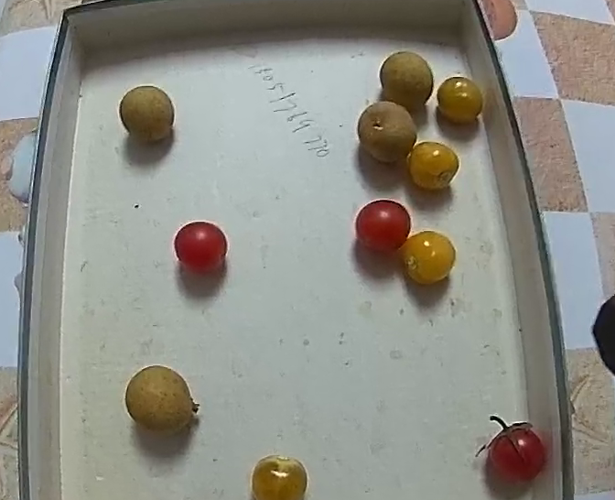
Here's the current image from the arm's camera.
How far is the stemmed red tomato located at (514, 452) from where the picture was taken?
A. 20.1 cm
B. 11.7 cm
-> A
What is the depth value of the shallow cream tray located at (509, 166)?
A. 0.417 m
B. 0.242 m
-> B
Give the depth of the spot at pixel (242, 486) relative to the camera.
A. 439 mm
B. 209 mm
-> B
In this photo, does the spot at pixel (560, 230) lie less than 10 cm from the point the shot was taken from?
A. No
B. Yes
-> A
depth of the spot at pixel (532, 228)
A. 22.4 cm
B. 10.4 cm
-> A
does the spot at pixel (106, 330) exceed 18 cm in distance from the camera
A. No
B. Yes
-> B
